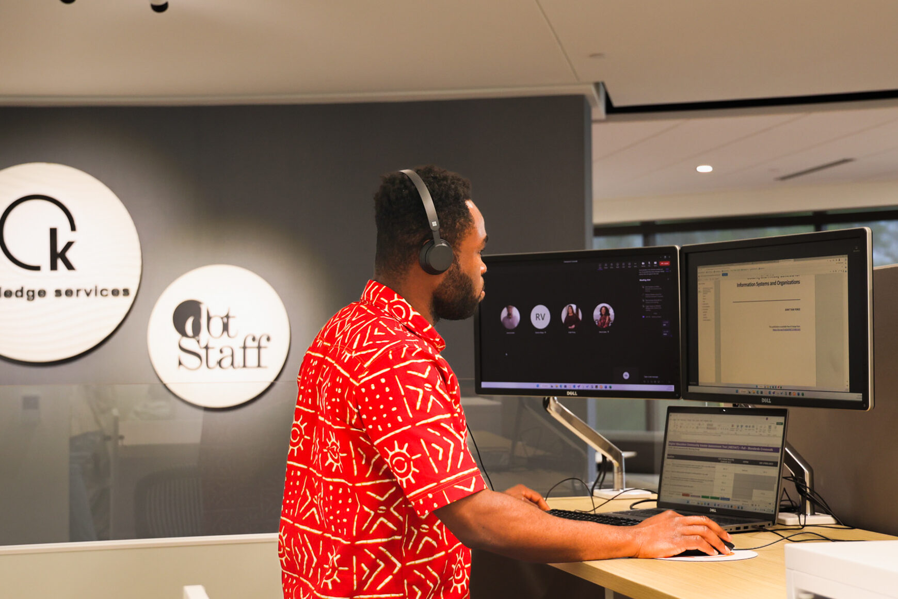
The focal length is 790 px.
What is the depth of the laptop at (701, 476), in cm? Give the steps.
Endpoints: (614, 514), (778, 514)
Physical size ≈ 32.8 cm
Apparent size = 778 - 614 = 164 px
Distance = focal length × physical size / apparent size = 790 × 32.8 / 164 = 158.0 cm
